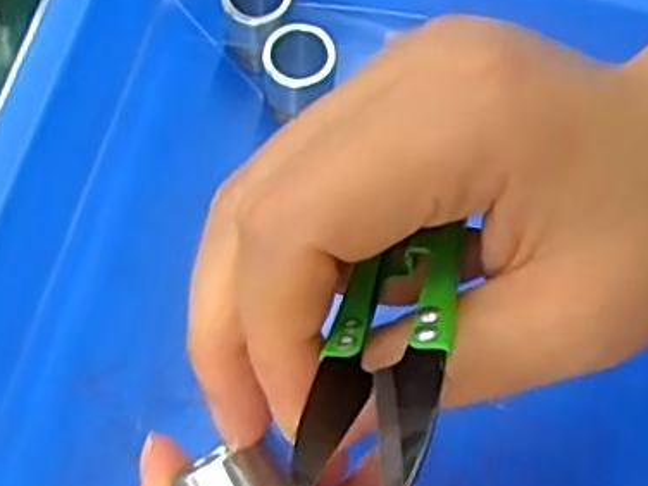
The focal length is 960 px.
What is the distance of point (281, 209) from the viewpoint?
0.503ft

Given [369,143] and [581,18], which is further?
[581,18]

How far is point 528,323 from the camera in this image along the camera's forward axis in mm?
167

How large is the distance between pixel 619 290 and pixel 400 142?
4.8 cm

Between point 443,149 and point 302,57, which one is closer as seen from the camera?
point 443,149

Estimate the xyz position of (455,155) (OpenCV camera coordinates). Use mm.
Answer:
(21, -14, 152)

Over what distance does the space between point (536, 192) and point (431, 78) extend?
25 mm

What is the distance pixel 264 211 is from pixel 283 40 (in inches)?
6.19

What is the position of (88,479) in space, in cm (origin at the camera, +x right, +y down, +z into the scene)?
(-6.9, 6.9, 28.0)

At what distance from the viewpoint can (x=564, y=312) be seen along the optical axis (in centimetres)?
16.7

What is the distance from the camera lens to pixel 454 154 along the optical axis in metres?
0.15

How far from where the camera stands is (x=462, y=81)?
153 mm

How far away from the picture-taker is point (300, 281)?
6.04 inches

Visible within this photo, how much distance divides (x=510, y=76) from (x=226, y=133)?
18.0 cm

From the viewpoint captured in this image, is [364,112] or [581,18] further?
[581,18]

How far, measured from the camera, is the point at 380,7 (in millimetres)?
325

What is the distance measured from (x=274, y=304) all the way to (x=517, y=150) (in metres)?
0.05

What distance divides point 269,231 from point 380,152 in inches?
0.84

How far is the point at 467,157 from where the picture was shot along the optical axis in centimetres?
15.3

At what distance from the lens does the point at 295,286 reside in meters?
0.15

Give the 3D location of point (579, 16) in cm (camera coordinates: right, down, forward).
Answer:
(8.3, -7.3, 31.3)
